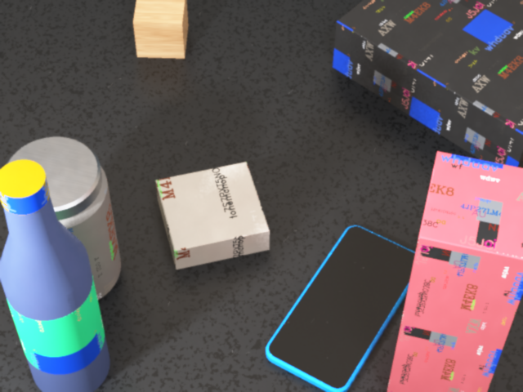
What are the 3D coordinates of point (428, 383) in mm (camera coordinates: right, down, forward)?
(122, 137, 798)

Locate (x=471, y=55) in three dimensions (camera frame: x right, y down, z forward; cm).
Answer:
(18.6, -12.5, 96.9)

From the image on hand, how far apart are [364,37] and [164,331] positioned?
1.063ft

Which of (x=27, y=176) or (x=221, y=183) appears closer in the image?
(x=27, y=176)

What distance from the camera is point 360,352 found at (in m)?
0.845

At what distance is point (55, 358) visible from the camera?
77.7 cm

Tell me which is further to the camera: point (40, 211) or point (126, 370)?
point (126, 370)

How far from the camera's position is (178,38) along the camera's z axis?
1029 mm

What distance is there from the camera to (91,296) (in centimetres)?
75.5

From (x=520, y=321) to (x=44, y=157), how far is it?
393 millimetres

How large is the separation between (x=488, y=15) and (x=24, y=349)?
20.22 inches

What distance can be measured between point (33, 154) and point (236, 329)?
210mm

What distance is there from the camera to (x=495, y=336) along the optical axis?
728 millimetres

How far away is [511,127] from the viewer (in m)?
0.918

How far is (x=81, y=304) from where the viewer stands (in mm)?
743

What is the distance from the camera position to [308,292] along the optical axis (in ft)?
2.880

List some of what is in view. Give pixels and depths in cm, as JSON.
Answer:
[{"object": "phone", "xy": [343, 310], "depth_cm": 86.8}, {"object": "cube", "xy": [161, 28], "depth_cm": 101.9}]

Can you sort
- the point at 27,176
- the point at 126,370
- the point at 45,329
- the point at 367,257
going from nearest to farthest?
the point at 27,176 < the point at 45,329 < the point at 126,370 < the point at 367,257
